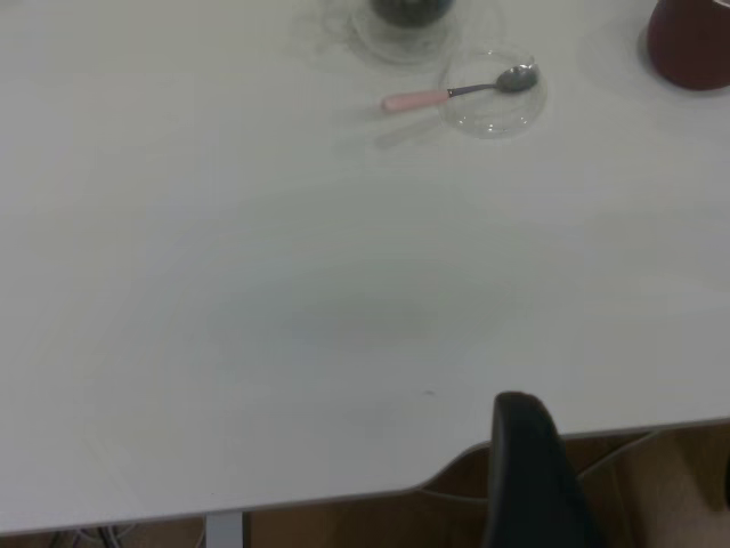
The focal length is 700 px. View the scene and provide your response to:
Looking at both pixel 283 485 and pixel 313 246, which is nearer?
pixel 283 485

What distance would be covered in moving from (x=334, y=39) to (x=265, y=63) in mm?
64

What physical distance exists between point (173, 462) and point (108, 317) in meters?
0.12

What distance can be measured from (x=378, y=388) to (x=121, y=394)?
0.17 meters

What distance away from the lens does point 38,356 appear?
489 mm

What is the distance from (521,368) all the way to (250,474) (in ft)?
0.64

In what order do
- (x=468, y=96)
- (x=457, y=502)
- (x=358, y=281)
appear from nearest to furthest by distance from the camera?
(x=358, y=281) → (x=468, y=96) → (x=457, y=502)

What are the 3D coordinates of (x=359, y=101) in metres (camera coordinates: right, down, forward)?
(-0.011, -0.150, 0.581)

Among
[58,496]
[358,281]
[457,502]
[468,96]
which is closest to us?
[58,496]

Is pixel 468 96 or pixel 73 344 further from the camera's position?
pixel 468 96

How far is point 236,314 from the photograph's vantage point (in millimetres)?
501

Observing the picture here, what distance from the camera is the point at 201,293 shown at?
1.668 ft

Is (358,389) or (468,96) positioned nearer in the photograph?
(358,389)

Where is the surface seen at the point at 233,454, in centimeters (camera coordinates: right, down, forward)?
(-9.2, 11.4, 46.0)

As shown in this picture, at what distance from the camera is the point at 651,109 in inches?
22.63

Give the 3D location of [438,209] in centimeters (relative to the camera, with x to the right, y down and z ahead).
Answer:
(5.1, -5.6, 53.7)

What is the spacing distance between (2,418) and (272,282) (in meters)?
0.20

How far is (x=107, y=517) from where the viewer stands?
0.45m

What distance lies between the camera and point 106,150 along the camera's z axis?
0.56 m

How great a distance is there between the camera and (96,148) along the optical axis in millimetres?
561

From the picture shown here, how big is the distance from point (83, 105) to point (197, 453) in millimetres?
309

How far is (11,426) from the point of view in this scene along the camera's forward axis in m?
0.47

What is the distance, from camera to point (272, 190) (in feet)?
1.79
